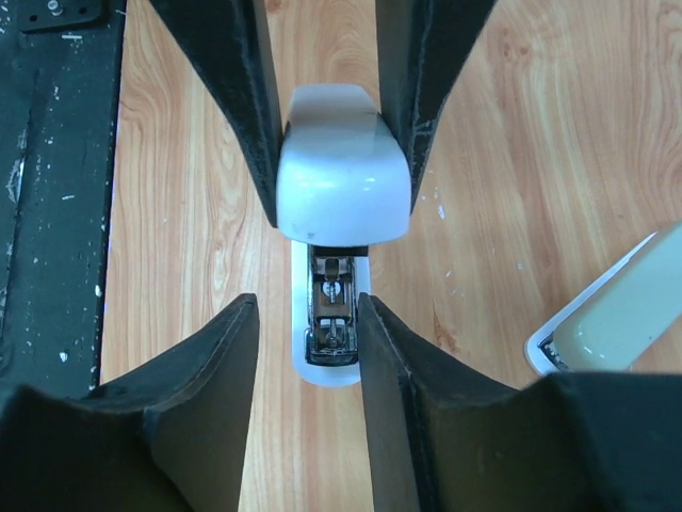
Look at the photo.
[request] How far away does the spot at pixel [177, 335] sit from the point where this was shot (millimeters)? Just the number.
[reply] 267
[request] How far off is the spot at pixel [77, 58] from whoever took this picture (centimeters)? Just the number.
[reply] 32.4
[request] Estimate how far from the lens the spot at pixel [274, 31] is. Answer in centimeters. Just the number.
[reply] 32.3
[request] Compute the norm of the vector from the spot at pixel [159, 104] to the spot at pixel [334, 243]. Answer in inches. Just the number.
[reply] 10.8
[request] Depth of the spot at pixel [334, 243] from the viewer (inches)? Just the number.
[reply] 3.6
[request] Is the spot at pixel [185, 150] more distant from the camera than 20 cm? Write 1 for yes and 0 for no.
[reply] 1
